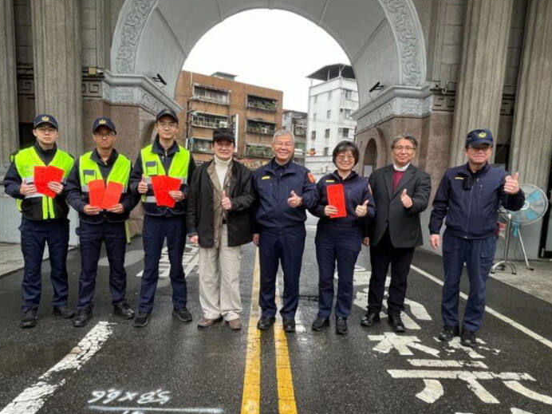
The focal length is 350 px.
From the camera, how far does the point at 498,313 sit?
15.5 ft

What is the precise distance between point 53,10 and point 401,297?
924 cm

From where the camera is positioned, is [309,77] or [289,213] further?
[309,77]

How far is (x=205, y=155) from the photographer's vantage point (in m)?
45.2

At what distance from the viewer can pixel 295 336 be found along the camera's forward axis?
3.74m

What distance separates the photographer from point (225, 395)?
2.66 meters

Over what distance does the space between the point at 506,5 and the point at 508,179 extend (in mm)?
6799

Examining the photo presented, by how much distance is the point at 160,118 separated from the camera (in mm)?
3832

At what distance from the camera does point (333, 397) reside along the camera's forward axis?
8.81ft

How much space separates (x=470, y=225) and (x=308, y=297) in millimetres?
2341

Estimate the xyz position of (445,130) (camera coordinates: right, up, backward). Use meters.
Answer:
(4.29, 1.94, -9.05)

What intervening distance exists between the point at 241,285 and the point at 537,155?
755cm

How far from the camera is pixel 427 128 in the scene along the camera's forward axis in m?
9.15

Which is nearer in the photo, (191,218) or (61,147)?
(191,218)

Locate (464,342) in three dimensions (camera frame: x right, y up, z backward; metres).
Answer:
(1.96, -1.41, -3.69)

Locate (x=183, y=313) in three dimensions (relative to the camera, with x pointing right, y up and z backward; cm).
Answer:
(-107, -124, -404)

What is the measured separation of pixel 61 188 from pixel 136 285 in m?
2.05

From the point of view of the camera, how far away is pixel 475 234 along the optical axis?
3.72m

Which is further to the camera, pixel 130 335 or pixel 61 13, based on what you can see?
pixel 61 13

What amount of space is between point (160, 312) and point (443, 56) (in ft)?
29.3

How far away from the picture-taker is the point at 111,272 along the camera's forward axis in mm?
4087

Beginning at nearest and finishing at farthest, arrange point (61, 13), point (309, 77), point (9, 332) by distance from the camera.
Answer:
point (9, 332)
point (61, 13)
point (309, 77)

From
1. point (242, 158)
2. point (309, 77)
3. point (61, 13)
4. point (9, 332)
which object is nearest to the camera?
point (9, 332)
